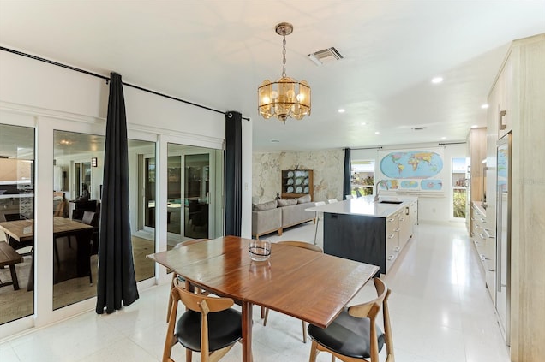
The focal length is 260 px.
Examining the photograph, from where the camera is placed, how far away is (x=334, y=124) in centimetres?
516

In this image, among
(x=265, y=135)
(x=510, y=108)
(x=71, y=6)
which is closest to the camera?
(x=71, y=6)

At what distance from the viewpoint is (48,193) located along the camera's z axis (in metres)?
2.49

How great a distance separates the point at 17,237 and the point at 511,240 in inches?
168

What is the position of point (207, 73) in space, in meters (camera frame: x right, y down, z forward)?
(-0.67, -1.12, 2.72)

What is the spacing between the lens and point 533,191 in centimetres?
196

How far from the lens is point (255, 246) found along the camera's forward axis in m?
2.11

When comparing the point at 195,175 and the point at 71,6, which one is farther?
the point at 195,175

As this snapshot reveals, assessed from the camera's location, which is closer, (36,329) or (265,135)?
(36,329)

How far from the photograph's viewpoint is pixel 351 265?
1934 mm

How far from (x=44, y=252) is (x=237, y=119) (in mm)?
2901

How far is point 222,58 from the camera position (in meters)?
2.38

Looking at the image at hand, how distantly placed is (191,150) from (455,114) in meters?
4.34

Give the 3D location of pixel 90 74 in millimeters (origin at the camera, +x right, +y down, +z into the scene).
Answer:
(-1836, -1079, 2648)

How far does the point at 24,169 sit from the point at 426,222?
353 inches

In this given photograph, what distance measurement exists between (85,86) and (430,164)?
27.8 feet

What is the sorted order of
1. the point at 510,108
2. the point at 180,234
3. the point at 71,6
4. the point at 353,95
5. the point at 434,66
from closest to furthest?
the point at 71,6 → the point at 510,108 → the point at 434,66 → the point at 353,95 → the point at 180,234

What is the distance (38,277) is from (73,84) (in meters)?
1.86

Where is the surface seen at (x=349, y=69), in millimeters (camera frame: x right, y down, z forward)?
(765, -1112, 2623)

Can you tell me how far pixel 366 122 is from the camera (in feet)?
16.4

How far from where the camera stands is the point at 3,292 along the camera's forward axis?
2490 mm

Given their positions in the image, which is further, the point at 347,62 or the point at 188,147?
the point at 188,147

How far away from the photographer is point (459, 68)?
259 centimetres
